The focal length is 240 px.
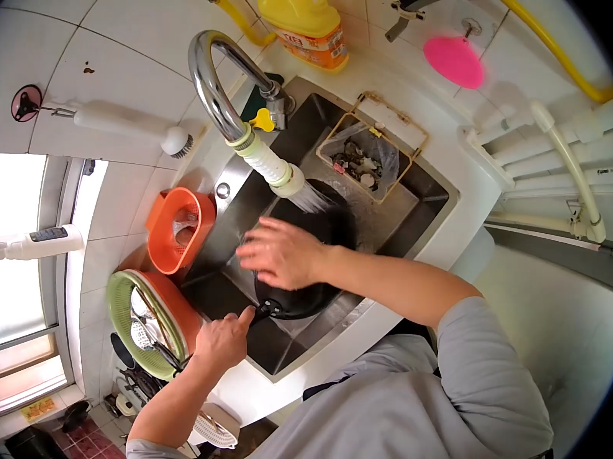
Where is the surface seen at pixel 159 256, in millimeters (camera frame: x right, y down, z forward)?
(-377, 70, 523)

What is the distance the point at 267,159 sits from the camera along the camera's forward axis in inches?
9.82

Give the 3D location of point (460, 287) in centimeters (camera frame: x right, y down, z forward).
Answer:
(21.8, 8.0, 27.5)

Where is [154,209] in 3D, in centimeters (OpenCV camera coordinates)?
(-36.4, -4.8, 48.5)

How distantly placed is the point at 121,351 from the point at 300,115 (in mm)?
969

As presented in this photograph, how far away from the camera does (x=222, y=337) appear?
1.094 feet

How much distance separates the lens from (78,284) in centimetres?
37.7

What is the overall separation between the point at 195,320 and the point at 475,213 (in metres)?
0.709

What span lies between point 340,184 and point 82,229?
2.198 ft

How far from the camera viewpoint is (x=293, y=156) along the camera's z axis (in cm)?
71.7

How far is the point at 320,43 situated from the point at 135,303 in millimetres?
702

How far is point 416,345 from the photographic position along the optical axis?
0.466 meters

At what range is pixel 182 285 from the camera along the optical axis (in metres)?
0.576

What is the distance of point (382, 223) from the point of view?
0.624 m

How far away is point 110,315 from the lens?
0.500 m

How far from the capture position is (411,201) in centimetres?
59.5
